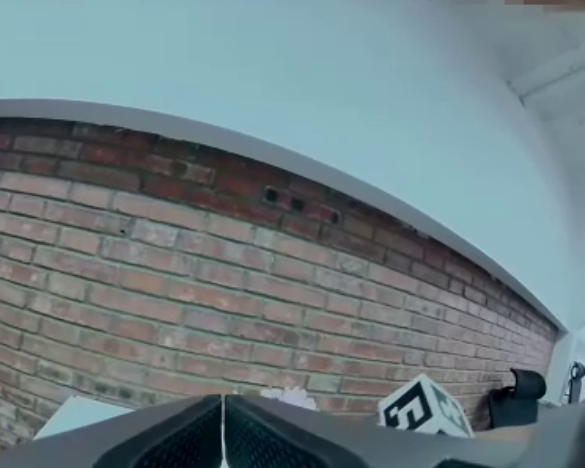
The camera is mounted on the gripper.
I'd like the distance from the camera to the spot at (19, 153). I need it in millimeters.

roughly 365 millimeters

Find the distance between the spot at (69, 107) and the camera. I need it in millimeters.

roughly 357 millimeters

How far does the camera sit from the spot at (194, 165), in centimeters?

roughly 56.3 centimeters

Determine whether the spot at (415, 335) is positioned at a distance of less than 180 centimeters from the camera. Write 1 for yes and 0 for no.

1

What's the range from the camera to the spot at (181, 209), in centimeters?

roughly 53.2 centimeters

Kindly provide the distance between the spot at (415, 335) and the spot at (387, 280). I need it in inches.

roughly 9.7 inches

